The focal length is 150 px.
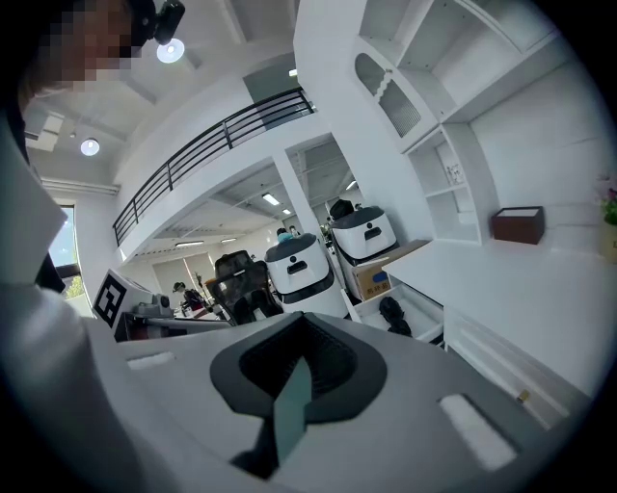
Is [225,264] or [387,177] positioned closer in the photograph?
[225,264]

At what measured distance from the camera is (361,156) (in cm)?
146.6

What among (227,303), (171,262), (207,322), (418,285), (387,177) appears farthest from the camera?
(171,262)

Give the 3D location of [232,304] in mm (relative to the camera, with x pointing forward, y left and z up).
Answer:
(1085, 614, -500)

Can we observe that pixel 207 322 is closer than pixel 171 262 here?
Yes

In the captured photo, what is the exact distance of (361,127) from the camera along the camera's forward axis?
1159 millimetres

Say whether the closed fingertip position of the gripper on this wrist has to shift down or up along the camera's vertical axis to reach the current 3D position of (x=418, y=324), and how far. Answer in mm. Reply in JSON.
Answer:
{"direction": "down", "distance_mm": 267}

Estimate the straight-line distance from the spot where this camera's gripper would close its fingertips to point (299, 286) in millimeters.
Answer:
1096

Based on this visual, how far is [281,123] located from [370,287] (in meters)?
2.74

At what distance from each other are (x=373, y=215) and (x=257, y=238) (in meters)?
4.79

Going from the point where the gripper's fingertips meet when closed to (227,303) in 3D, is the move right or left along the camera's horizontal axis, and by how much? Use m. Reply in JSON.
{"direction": "left", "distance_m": 0.639}

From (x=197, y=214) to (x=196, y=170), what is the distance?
1.05 meters

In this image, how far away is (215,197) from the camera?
8.311 feet

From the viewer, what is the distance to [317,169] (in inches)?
135.35

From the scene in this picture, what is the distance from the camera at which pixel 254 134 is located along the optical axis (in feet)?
6.73

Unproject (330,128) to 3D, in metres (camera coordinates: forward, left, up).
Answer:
(1.808, -0.346, 1.723)

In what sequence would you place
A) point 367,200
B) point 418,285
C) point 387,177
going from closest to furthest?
point 418,285, point 387,177, point 367,200

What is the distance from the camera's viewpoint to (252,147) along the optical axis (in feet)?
6.15

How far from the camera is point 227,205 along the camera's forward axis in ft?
9.96

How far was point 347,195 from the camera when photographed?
543.4 cm

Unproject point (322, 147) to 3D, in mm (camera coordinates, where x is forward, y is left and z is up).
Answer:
(2483, -300, 1861)

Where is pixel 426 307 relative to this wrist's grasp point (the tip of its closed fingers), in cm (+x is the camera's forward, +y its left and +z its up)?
(35.8, -49.2, -20.3)

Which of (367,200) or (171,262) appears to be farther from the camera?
(171,262)

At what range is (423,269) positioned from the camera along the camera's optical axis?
47.8 centimetres

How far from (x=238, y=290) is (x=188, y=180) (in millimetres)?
2183

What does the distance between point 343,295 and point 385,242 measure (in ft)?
2.70

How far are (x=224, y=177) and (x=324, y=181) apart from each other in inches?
131.50
